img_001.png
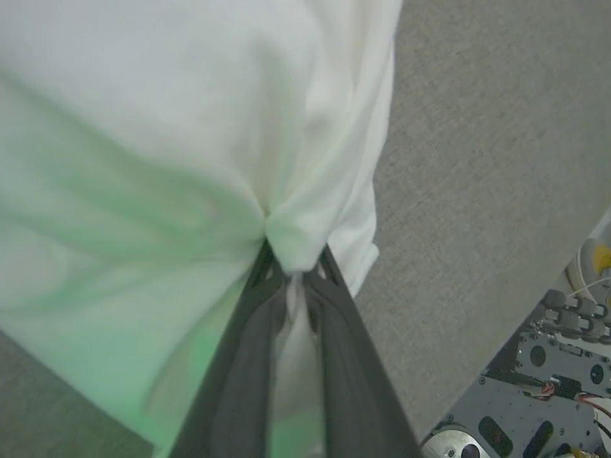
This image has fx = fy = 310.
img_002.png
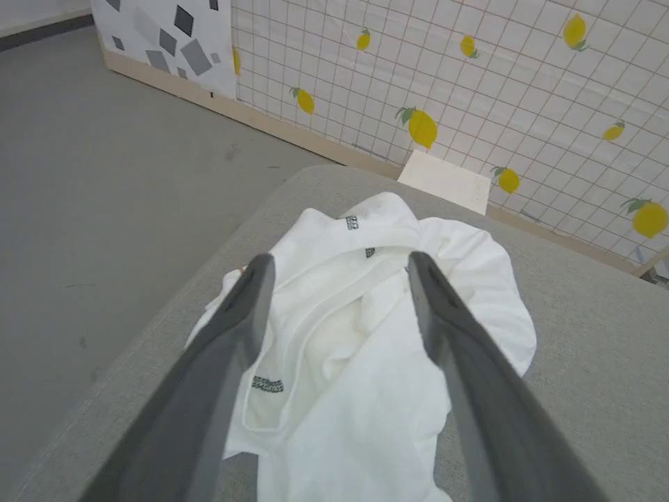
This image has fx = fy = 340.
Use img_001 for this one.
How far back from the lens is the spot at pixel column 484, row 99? 13.4 centimeters.
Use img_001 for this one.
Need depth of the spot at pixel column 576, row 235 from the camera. 15.7 centimeters.
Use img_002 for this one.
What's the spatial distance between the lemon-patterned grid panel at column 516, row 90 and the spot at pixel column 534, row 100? 4.4 centimeters.
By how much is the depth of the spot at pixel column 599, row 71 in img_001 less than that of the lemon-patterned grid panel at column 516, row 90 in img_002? 56.2 centimeters.
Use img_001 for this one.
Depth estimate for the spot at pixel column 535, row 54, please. 14.8 centimeters.
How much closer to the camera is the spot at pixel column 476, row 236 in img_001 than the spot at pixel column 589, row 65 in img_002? 51.3 centimeters.
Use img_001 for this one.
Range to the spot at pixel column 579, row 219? 16.0 centimeters.
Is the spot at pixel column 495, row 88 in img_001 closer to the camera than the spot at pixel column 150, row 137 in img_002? Yes.
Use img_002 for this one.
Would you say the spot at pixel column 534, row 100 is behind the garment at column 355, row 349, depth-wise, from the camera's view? Yes.
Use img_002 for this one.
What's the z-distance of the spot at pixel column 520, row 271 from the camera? 35.9 centimeters.
